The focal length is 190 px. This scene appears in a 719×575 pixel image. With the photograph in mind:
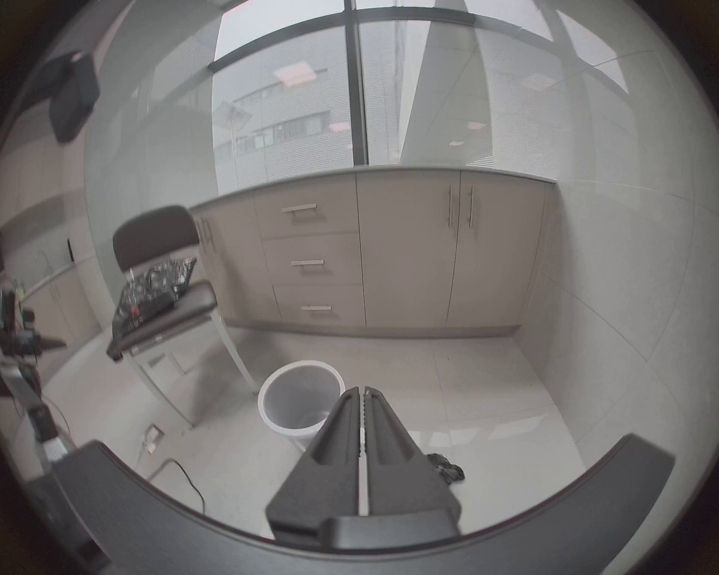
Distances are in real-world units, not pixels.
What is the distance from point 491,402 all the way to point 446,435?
226 mm

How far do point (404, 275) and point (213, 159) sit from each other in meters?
1.65

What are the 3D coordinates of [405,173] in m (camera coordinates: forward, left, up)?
(0.596, -0.161, 0.390)

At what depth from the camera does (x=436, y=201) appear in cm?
61.9

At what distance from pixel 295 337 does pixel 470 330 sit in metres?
0.95

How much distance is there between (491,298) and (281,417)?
908mm

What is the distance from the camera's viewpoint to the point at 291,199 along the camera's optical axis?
27.49 inches

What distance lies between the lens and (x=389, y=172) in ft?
1.98

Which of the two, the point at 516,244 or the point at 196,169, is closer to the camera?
the point at 516,244

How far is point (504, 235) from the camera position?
616 millimetres

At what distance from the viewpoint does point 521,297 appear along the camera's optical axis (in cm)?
70.3

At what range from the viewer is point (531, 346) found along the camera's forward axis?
687mm

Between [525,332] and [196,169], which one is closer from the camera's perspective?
[525,332]

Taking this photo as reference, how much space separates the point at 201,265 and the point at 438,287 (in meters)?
1.05

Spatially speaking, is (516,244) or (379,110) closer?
(516,244)

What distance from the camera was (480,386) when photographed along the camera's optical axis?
648mm

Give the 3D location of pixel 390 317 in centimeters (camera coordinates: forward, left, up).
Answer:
(86.8, -14.3, -13.7)

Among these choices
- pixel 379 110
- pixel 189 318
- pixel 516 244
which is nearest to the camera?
pixel 189 318

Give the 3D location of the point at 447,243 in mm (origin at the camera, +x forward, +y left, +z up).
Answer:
(676, -333, 164)

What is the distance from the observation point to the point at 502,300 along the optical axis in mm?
730

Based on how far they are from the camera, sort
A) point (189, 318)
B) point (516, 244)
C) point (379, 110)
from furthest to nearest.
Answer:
point (379, 110)
point (516, 244)
point (189, 318)

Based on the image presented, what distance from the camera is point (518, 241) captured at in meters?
0.61

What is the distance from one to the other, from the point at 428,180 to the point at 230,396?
3.813 ft
